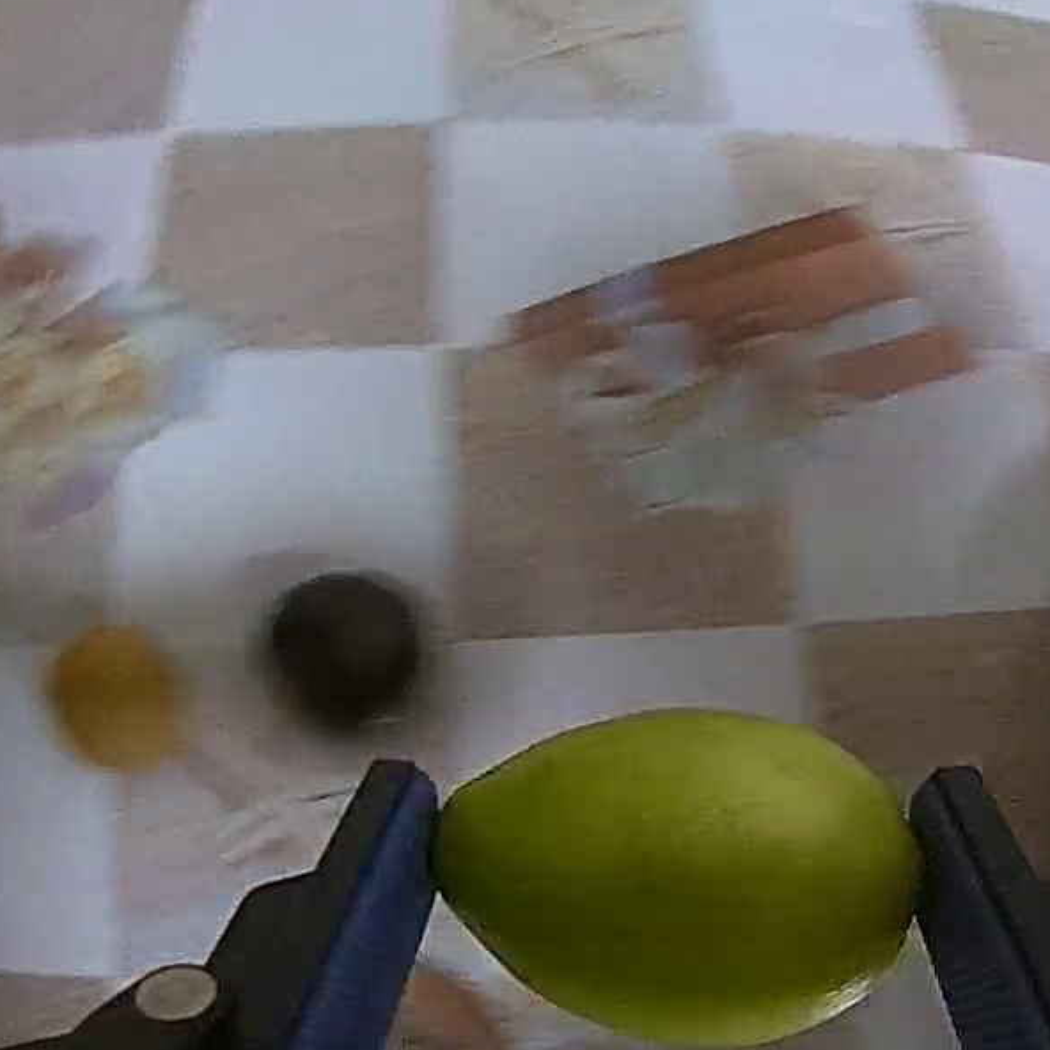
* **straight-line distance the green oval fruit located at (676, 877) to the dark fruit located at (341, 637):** 90 mm
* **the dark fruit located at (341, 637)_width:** 25 mm
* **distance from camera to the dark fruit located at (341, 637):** 174 mm
